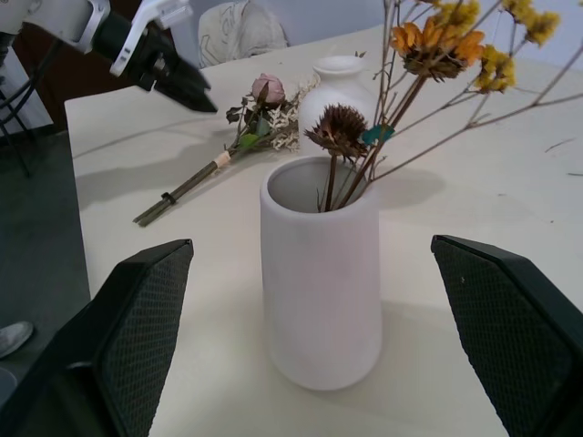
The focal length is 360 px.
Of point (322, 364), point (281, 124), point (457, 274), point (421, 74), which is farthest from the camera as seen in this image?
point (281, 124)

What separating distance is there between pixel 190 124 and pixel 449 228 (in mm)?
400

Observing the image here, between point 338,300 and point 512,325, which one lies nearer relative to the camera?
point 512,325

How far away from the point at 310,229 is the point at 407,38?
0.089 metres

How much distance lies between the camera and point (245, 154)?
1.530 feet

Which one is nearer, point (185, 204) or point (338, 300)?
point (338, 300)

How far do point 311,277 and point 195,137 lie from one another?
39.2cm

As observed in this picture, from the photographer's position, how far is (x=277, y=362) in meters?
0.228

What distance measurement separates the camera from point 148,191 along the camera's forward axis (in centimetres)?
42.5

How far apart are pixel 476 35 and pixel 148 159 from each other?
0.430m

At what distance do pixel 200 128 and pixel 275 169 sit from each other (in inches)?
15.20

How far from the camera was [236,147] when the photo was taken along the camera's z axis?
0.431 metres

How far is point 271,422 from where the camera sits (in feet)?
0.714

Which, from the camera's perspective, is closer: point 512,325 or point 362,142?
point 512,325

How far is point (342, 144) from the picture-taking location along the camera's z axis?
152mm

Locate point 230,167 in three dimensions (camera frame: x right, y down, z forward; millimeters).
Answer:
(-70, -62, 447)

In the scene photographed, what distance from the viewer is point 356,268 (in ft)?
0.604

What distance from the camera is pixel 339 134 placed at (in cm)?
15.1

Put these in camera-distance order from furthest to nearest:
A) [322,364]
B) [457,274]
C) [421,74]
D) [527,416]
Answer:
[322,364], [421,74], [457,274], [527,416]

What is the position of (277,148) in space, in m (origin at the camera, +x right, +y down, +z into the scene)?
(-0.011, -0.087, 0.453)

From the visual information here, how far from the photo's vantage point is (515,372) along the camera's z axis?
67 millimetres

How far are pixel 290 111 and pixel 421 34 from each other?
306 millimetres

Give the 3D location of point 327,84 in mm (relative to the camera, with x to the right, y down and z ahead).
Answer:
(36, -115, 309)
